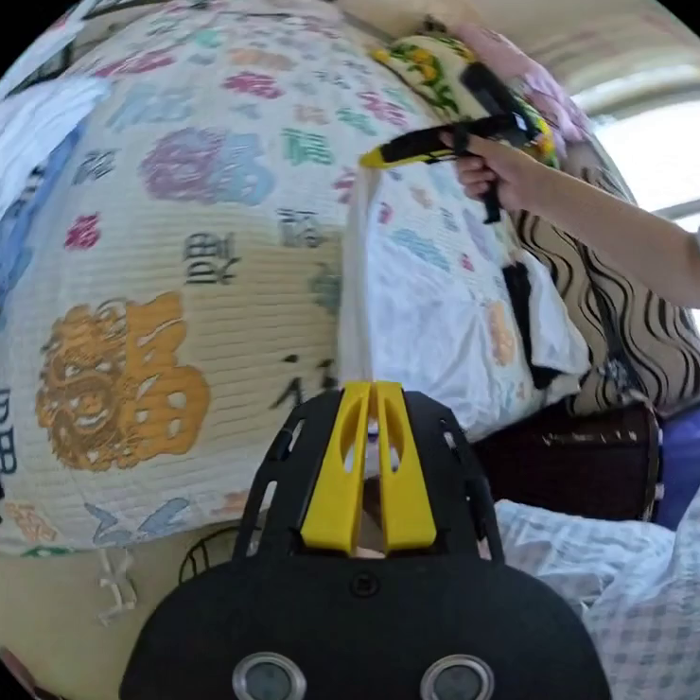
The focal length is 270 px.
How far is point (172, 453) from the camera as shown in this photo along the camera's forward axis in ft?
0.630

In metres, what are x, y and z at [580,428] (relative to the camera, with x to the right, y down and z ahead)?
(0.683, 0.220, 0.577)

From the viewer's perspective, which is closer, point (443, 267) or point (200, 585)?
point (200, 585)

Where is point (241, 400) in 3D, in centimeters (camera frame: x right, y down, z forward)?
(-10.3, 4.6, 23.7)

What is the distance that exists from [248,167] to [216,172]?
44 mm

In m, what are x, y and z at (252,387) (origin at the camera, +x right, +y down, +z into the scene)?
(-0.094, 0.034, 0.244)

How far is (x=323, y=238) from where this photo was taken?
0.323 m

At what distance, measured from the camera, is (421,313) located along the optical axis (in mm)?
385

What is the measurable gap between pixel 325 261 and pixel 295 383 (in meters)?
0.153

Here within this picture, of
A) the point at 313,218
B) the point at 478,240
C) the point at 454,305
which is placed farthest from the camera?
the point at 478,240

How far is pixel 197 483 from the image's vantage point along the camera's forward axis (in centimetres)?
19.8

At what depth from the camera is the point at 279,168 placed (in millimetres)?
319

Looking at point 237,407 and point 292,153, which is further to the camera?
point 292,153

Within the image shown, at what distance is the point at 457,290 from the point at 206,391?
42.3 cm

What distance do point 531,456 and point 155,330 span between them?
2.738 feet

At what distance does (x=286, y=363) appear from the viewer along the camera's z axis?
0.266 m

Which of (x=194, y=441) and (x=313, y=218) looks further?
(x=313, y=218)

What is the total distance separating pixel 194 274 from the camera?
0.240 m

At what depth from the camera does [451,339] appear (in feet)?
1.348

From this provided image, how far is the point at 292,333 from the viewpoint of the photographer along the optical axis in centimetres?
27.8

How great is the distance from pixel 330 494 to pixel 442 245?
501mm

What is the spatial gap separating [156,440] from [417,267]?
41.0 cm

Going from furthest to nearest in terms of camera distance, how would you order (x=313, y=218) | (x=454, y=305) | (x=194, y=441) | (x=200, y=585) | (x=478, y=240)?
(x=478, y=240) > (x=454, y=305) > (x=313, y=218) > (x=194, y=441) > (x=200, y=585)
